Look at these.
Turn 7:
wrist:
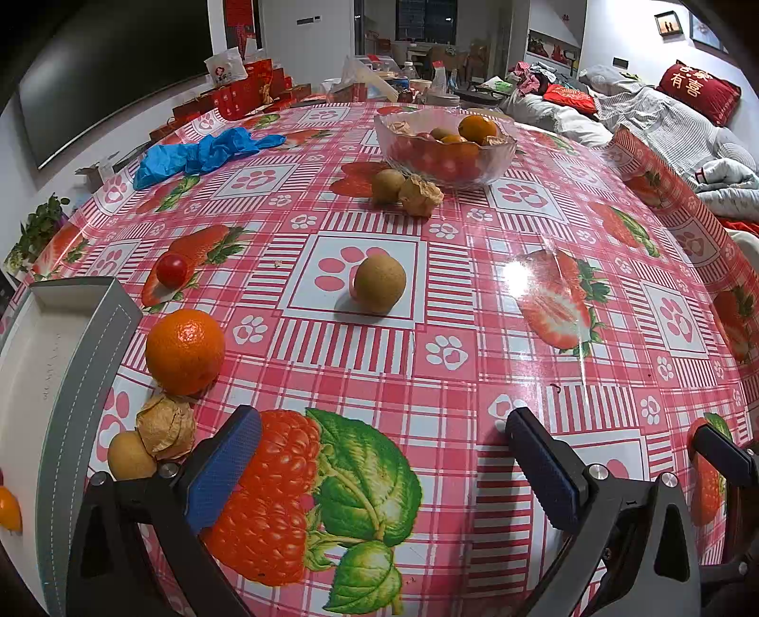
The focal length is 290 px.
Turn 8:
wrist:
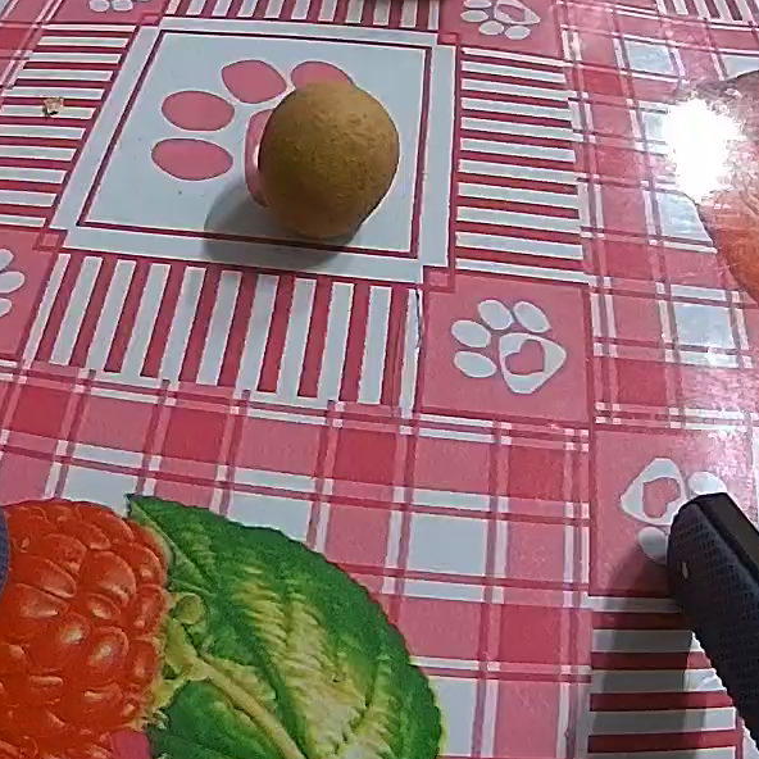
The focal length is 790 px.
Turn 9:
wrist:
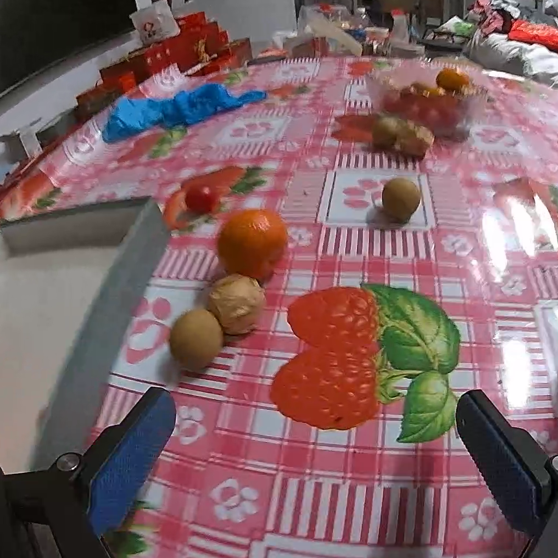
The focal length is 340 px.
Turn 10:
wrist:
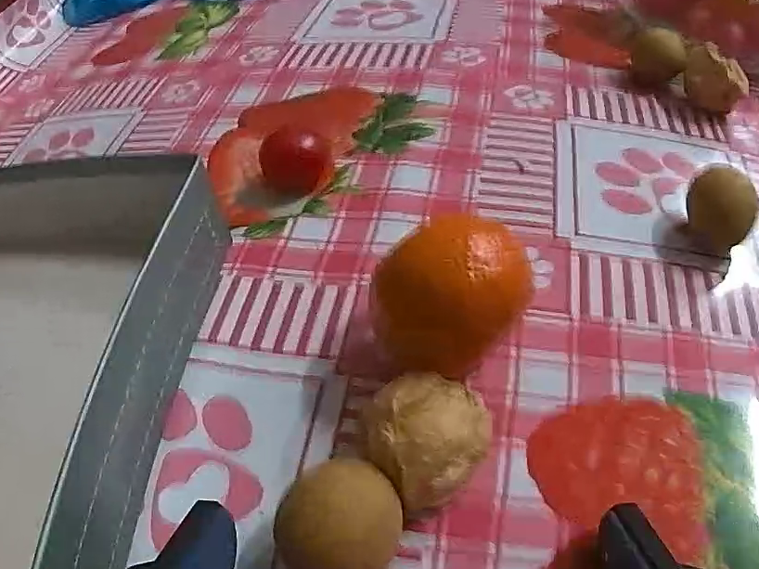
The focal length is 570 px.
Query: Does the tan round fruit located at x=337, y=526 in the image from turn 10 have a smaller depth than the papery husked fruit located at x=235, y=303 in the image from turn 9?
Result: Yep.
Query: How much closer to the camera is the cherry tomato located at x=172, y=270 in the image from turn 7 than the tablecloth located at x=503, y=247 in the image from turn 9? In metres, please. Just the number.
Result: 0.036
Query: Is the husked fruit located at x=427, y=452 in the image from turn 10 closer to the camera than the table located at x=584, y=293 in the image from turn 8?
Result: Yep.
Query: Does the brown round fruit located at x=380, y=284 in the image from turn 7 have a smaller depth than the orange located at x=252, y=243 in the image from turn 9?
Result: Yep.
